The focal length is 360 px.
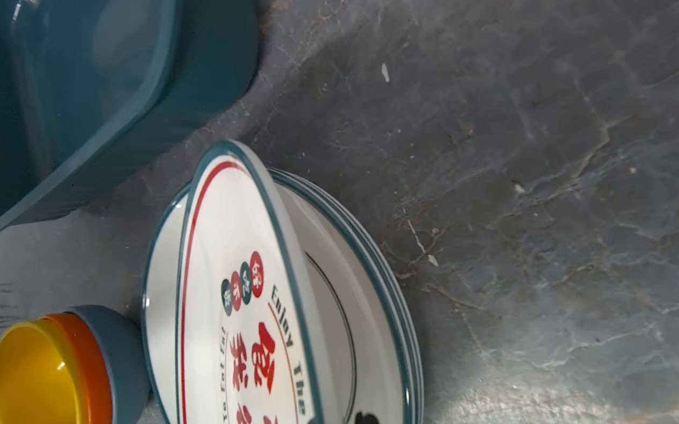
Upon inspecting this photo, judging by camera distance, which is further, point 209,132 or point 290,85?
point 209,132

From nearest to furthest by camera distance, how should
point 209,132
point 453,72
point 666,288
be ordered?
point 666,288 < point 453,72 < point 209,132

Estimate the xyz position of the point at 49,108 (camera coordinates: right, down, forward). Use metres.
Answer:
(-0.298, -0.099, 0.373)

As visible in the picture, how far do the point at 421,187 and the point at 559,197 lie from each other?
5.7 cm

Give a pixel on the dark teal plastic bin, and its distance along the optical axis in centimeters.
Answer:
[61,50], 35.4 centimeters

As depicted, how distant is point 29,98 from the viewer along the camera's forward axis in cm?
38.0

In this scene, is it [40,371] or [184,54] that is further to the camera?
[40,371]

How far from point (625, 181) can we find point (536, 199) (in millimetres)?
29

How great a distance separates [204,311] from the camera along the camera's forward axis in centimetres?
20.9

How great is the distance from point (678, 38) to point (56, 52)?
1.536 feet

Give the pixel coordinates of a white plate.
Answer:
[238,354]

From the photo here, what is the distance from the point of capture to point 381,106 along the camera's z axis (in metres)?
0.18

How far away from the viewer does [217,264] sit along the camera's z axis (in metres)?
0.19

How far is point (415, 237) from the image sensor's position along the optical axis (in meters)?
0.18

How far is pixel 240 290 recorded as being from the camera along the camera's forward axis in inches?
6.84

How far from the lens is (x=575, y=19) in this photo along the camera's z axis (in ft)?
0.45

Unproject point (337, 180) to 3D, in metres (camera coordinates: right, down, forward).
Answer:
(-0.001, -0.016, 0.199)

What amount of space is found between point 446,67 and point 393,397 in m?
0.14

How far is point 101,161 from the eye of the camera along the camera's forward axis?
0.755ft
